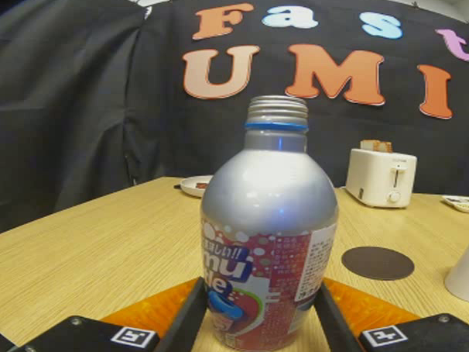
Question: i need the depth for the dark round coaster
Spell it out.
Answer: ten inches

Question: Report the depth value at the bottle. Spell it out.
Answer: four inches

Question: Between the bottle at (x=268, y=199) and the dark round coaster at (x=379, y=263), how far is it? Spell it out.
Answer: nine inches

